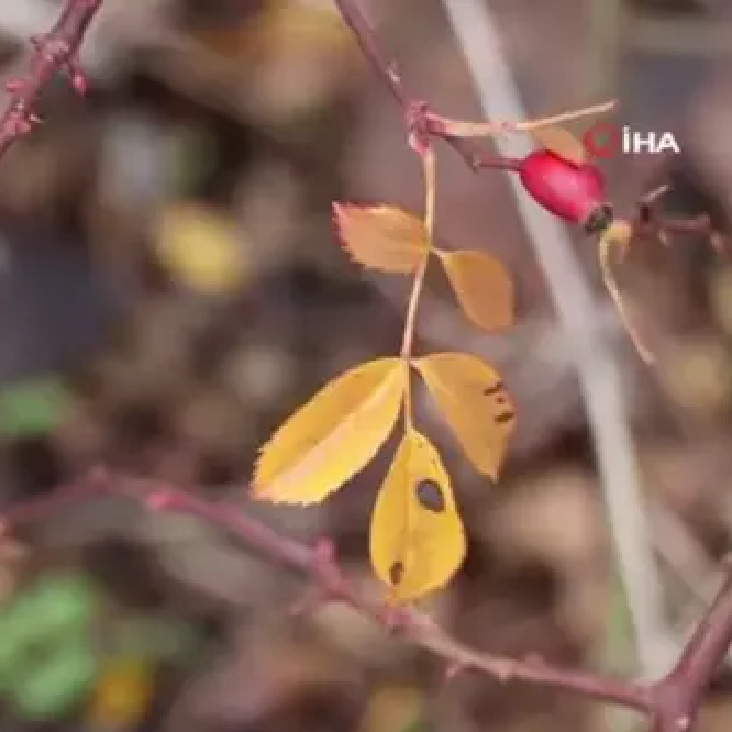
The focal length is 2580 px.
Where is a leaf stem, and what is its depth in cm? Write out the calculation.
Pixel: (418, 278)
Edges: (407, 429), (434, 150)
Apparent size = √((434 − 407)² + (429 − 150)²) = 280 px
Real size ≈ 3.8 cm
Distance = focal length × real size ÷ apparent size = 2580 × 3.8 ÷ 280 = 35.0 cm
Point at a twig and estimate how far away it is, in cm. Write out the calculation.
Pixel: (317, 577)
Edges: (7, 511), (647, 702)
Apparent size = √((647 − 7)² + (702 − 511)²) = 668 px
Real size ≈ 11.8 cm
Distance = focal length × real size ÷ apparent size = 2580 × 11.8 ÷ 668 = 45.6 cm
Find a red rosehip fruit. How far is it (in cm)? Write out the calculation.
Pixel: (566, 190)
Edges: (524, 159), (612, 218)
Apparent size = √((612 − 524)² + (218 − 159)²) = 106 px
Real size ≈ 1.4 cm
Distance = focal length × real size ÷ apparent size = 2580 × 1.4 ÷ 106 = 34.1 cm
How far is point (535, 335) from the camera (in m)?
0.669
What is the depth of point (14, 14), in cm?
65.7
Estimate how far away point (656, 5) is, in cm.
65.5
